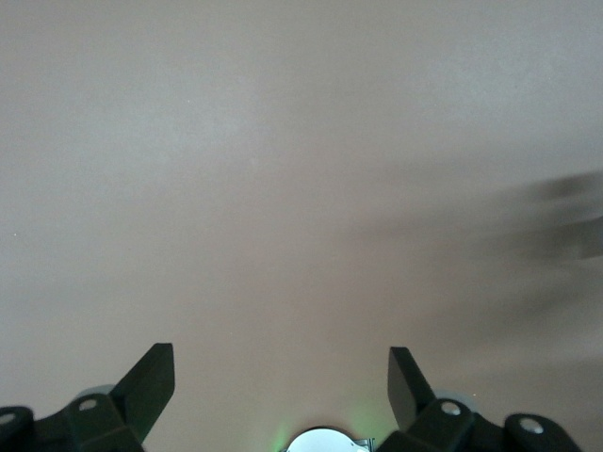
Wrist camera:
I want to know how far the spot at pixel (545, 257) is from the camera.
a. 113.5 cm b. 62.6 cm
b
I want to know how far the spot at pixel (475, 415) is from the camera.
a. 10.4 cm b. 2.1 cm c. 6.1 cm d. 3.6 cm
a
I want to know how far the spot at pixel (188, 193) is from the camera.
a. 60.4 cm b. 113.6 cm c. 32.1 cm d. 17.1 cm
a
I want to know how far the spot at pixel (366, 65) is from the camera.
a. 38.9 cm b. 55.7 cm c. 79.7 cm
b
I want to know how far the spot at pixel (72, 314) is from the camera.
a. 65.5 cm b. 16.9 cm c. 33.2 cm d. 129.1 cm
a
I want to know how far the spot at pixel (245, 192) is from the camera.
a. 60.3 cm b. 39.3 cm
a
